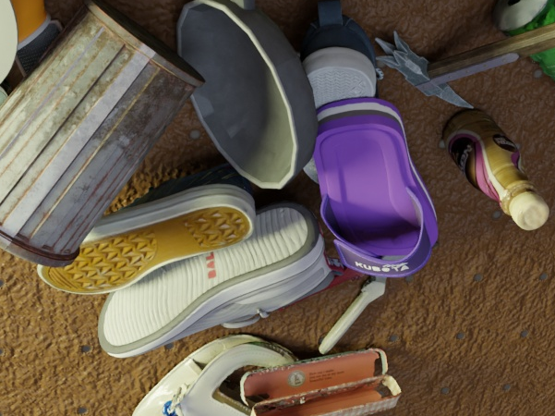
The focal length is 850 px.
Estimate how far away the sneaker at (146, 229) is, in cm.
81.9
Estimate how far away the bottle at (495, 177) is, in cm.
83.8
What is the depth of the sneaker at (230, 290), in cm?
87.6
